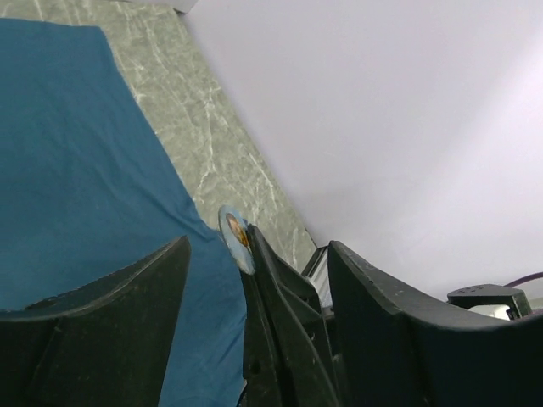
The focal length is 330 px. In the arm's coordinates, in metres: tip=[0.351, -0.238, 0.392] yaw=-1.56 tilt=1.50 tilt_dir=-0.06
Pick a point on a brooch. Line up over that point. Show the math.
Brooch: pixel (235, 238)
Where the gripper would land: (22, 345)
Error right in the picture ≈ 0.012 m
Error up in the picture ≈ 0.020 m
Picture right, in the arm's axes = (cos(yaw), sin(yaw)) = (cos(-1.56), sin(-1.56)) = (0.011, -1.000)
Picture up, in the arm's axes = (-sin(yaw), cos(yaw)) = (1.000, 0.011)
Move = error right × picture right + error up × picture up = 0.012 × (0.011, -1.000) + 0.020 × (1.000, 0.011) = (0.020, -0.012) m
Target = tip + move = (0.351, -0.238) + (0.020, -0.012) = (0.371, -0.250) m
Length of the move = √(0.020² + (-0.012)²) = 0.023 m
Lined up before the move (within 0.02 m)? 0.023 ≥ 0.02, so no
